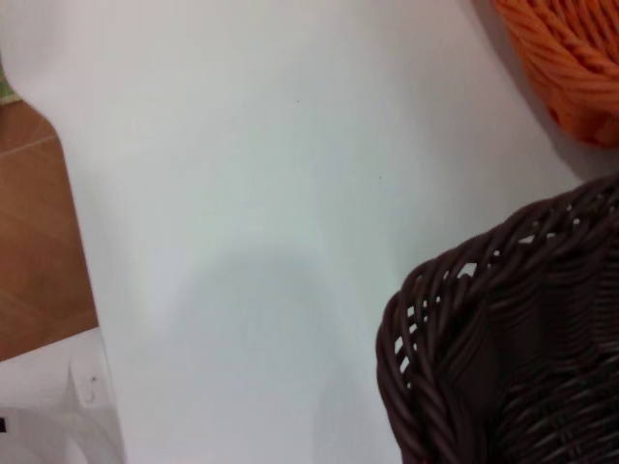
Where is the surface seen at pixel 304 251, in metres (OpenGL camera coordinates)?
(-0.006, -0.009, -0.289)

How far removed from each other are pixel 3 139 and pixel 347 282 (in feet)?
3.571

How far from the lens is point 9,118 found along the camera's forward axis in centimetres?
116.3

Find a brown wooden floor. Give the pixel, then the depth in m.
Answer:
(35,243), 1.079 m

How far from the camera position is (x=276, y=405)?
274 mm

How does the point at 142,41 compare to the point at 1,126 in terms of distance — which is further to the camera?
the point at 1,126

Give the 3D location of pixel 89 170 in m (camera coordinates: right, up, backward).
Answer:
(-0.123, 0.034, -0.320)

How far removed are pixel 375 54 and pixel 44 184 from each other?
0.961 m

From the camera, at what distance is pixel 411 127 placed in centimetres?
29.5

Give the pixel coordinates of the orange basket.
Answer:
(572, 57)

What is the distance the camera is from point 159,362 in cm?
28.7

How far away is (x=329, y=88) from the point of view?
0.310 meters

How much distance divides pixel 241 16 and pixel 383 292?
17.7 centimetres

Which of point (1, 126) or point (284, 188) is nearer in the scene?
point (284, 188)

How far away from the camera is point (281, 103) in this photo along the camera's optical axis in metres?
0.313

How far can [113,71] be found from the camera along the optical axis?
1.104 ft

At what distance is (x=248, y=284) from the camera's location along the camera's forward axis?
29.0cm

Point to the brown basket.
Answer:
[485, 358]
